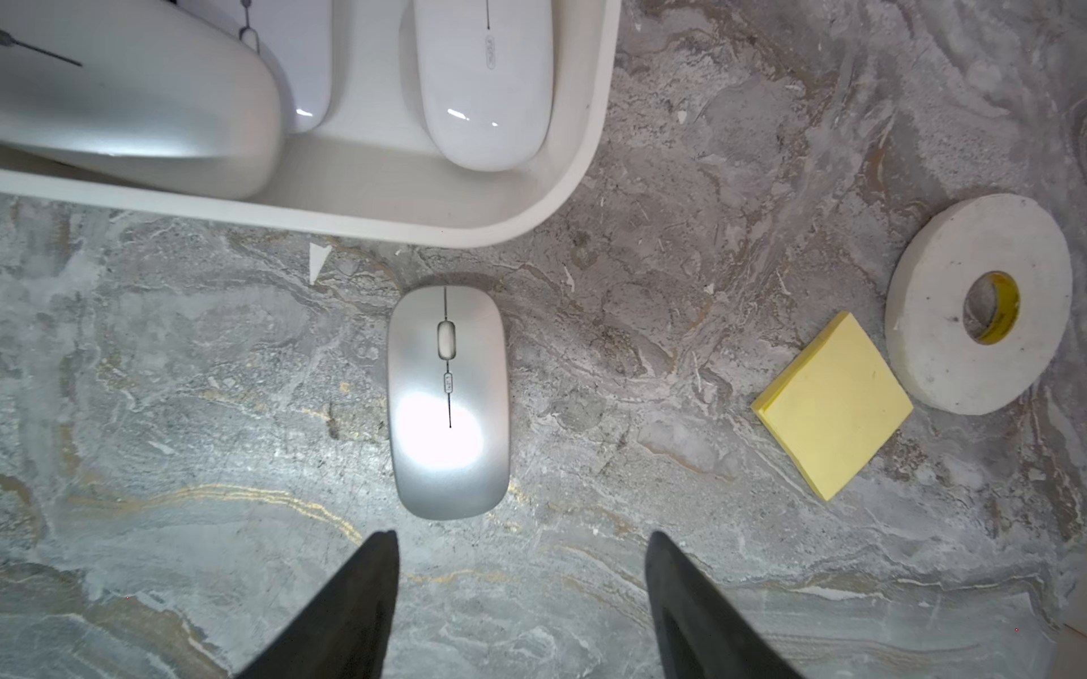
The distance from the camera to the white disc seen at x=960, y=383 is 23.2 cm.
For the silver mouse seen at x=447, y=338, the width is 5.4 cm.
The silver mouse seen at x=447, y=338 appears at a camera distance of 17.4 cm.
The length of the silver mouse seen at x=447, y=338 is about 10.7 cm.
